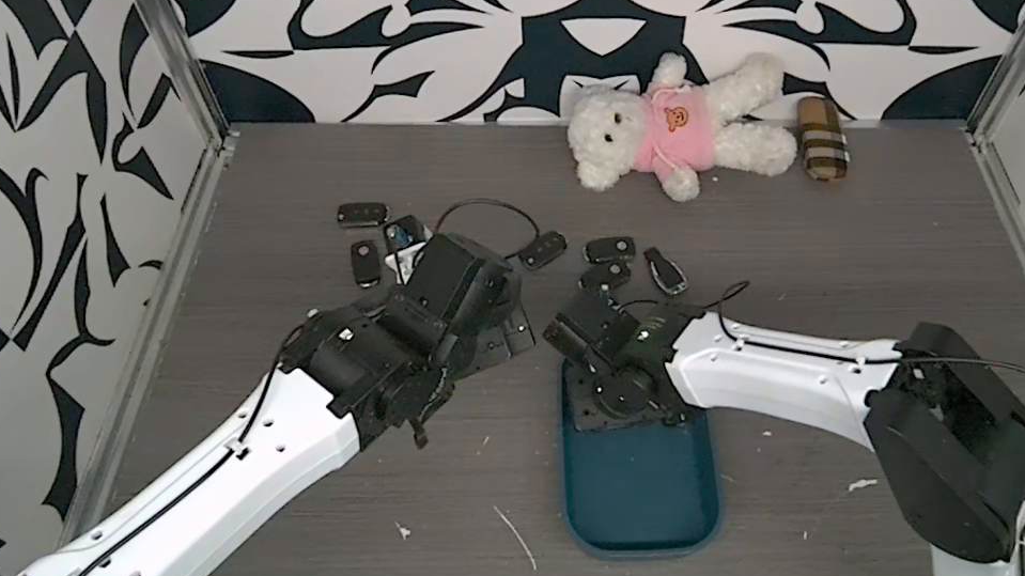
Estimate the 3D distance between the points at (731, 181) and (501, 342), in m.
0.563
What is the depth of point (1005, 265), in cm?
110.1
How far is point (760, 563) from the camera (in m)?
0.838
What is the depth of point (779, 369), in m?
0.575
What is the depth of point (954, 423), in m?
0.542
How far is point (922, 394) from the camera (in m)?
0.547
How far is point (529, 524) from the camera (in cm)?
86.3
